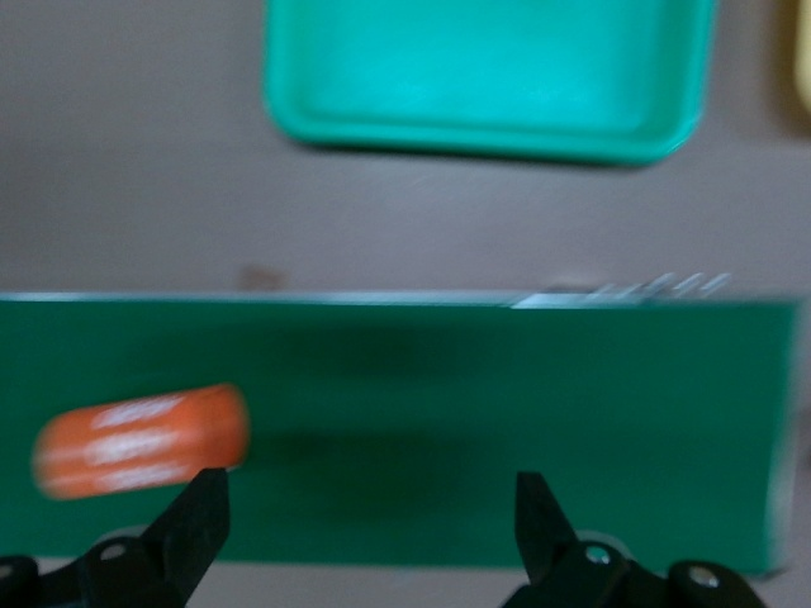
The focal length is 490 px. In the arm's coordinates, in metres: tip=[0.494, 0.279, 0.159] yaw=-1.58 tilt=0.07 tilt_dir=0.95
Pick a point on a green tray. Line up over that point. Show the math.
Green tray: at (401, 411)
Going straight down, the gripper lands at: (395, 406)
Offset right in the image ≈ 0.002 m
Offset up in the image ≈ -0.003 m
Image right, in the arm's axes = (cos(yaw), sin(yaw)) = (cos(-1.58), sin(-1.58)) = (-0.009, -1.000)
Image up, in the arm's axes = (-sin(yaw), cos(yaw)) = (1.000, -0.009)
Move = offset right * image right + offset up * image up = 0.002 * (-0.009, -1.000) + (-0.003) * (1.000, -0.009) = (-0.003, -0.002) m
Target = tip + move = (0.494, 0.279) + (-0.003, -0.002) = (0.491, 0.277) m
Distance to move = sqrt((-0.003)^2 + (-0.002)^2) = 0.004 m
Lined up before moving (within 0.02 m)? 0.004 < 0.02, so yes
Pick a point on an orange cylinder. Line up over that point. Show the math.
Orange cylinder: at (122, 446)
Going straight down, the gripper lands at: (395, 406)
Offset right in the image ≈ -0.121 m
Offset up in the image ≈ -0.007 m
Image right, in the arm's axes = (cos(yaw), sin(yaw)) = (cos(-1.58), sin(-1.58)) = (-0.009, -1.000)
Image up, in the arm's axes = (-sin(yaw), cos(yaw)) = (1.000, -0.009)
Move = offset right * image right + offset up * image up = -0.121 * (-0.009, -1.000) + (-0.007) * (1.000, -0.009) = (-0.006, 0.121) m
Target = tip + move = (0.494, 0.279) + (-0.006, 0.121) = (0.488, 0.400) m
Distance to move = sqrt((-0.006)^2 + 0.121^2) = 0.121 m
Lined up before moving (within 0.02 m)? 0.121 >= 0.02, so no
